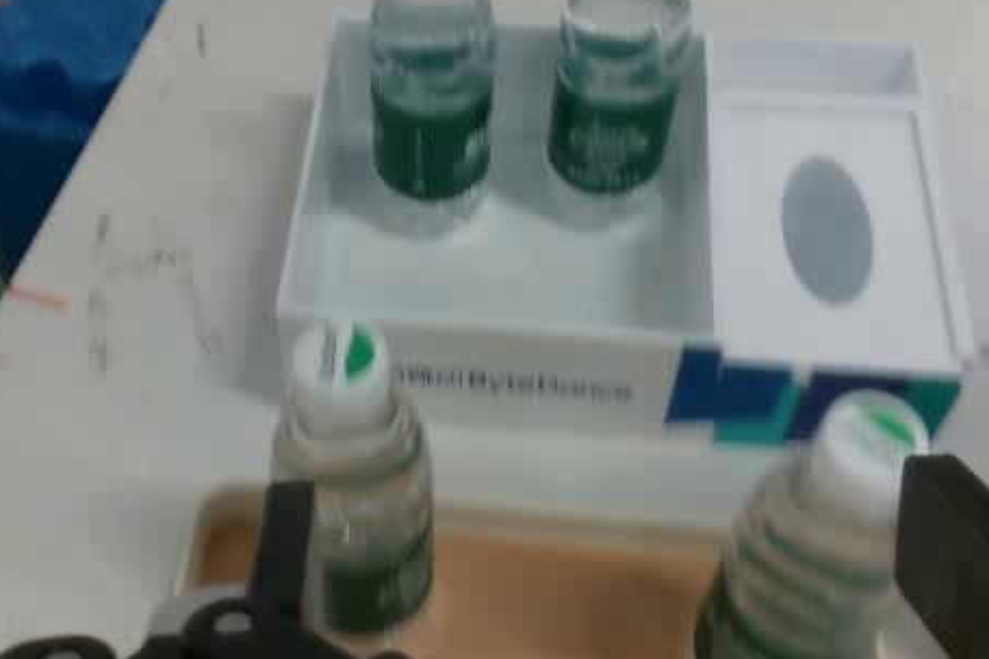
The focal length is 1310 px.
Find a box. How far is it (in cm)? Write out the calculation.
Pixel: (790, 278)
Edges: (293, 218), (956, 250)
Apparent size = √((956 − 293)² + (250 − 218)²) = 664 px
Actual size ≈ 30.5 cm
Depth = focal length × actual size ÷ apparent size = 1310 × 30.5 ÷ 664 = 60.2 cm
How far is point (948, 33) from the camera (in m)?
0.785
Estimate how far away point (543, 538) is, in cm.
59.5
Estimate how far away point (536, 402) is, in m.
0.614
